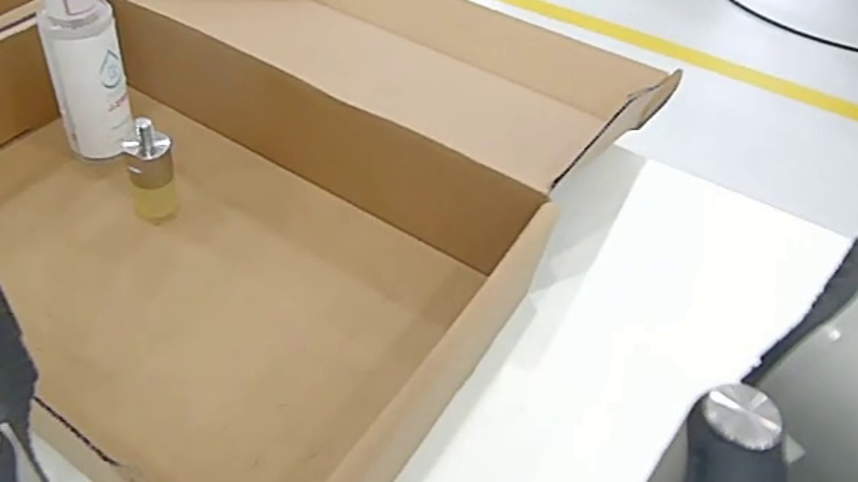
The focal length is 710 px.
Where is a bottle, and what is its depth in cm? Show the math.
Location: (77, 61)
Opposite edges: (44, 49), (116, 33)
Size in the image = √((116 − 44)² + (49 − 33)²) = 74 px
Actual size ≈ 4.0 cm
Distance = focal length × actual size / size in the image = 710 × 4.0 / 74 = 38.4 cm
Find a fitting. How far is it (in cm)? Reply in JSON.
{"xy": [150, 176], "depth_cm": 39.8}
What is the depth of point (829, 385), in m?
0.086
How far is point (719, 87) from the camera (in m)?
1.789
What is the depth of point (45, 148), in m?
0.455
